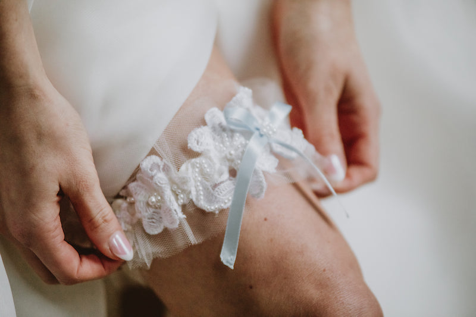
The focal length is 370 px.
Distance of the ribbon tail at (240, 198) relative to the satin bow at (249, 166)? About 0.018 metres
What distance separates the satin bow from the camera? About 0.200 metres
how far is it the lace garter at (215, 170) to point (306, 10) About 0.176 metres
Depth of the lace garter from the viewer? About 0.202 metres
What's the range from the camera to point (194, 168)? About 0.199 metres
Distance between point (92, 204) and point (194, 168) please About 0.054 metres
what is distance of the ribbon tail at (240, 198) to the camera About 0.196 metres
